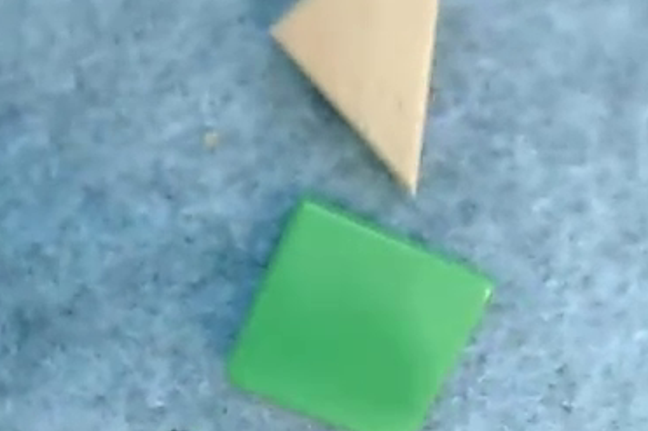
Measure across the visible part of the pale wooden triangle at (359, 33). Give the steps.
True size ~ 2.3 cm
Opposite edges: (275, 23), (433, 42)
Size in pixels = sqrt((433 - 275)**2 + (42 - 23)**2) = 159 px
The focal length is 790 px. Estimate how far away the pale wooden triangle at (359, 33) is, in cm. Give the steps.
Distance from the camera = focal length * true size / size in pixels = 790 * 2.3 / 159 = 11.4 cm
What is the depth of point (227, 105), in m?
0.128
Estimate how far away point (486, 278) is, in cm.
12.9
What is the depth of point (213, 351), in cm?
14.3
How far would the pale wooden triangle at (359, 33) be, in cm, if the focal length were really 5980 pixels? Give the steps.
Distance from the camera = focal length * true size / size in pixels = 5980 * 2.3 / 159 = 86.5 cm
